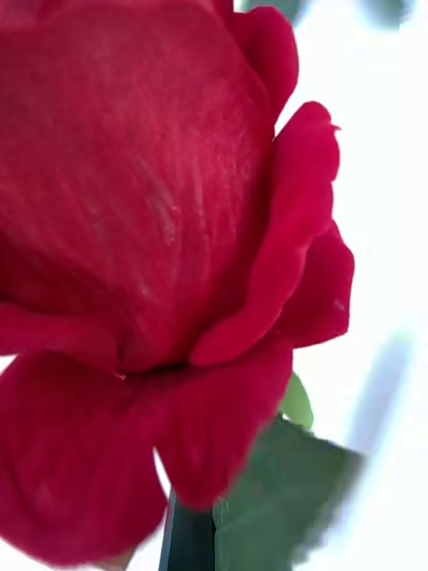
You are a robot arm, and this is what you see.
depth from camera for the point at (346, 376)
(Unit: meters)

0.226 meters.

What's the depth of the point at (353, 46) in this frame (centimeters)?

18.1 centimeters.

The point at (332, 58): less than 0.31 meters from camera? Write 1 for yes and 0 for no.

1

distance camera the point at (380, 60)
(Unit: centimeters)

18.1 centimeters.

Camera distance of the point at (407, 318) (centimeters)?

21.1 centimeters.

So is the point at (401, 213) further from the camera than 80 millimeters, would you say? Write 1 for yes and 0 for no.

1

